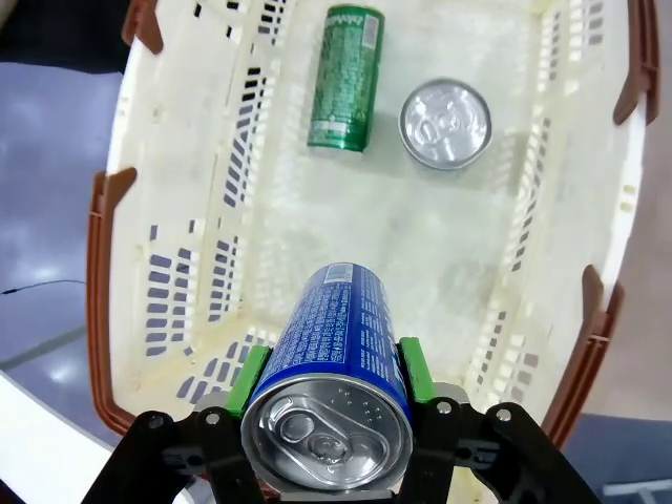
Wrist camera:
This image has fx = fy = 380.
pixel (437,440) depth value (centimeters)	9
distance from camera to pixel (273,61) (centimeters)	31
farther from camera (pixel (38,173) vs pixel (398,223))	pixel (38,173)
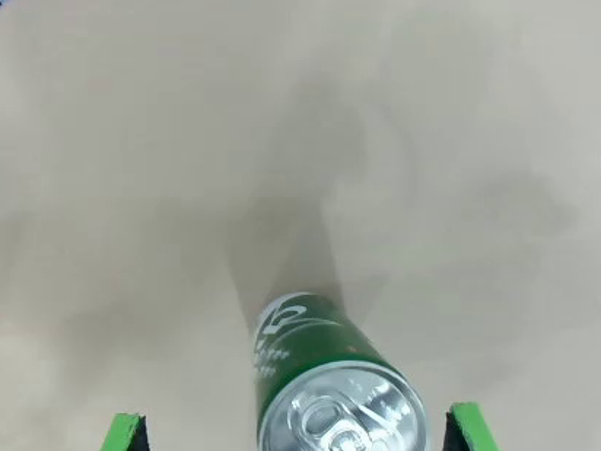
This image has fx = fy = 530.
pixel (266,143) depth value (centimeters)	27
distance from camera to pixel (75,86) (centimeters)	26
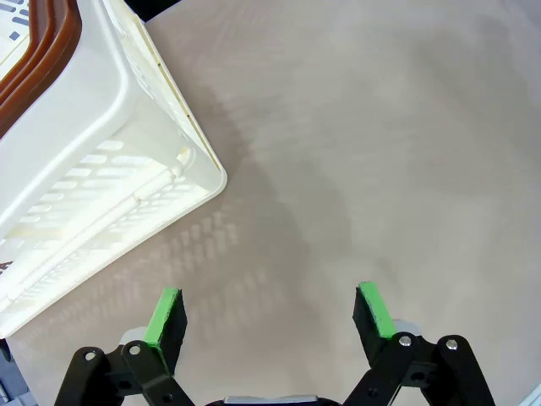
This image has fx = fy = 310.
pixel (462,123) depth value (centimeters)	25
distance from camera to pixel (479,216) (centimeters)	23
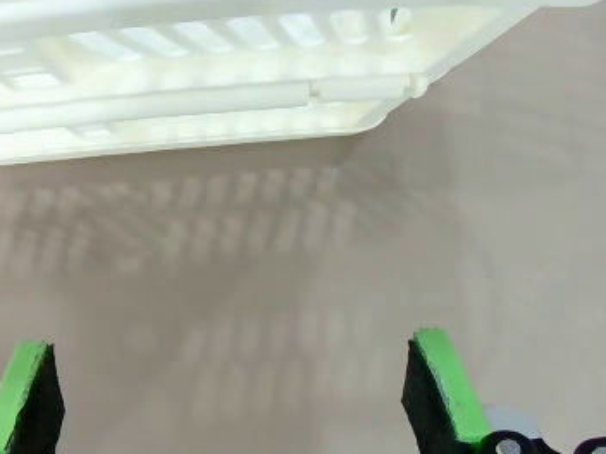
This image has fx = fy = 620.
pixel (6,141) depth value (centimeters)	20
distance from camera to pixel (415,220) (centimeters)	26
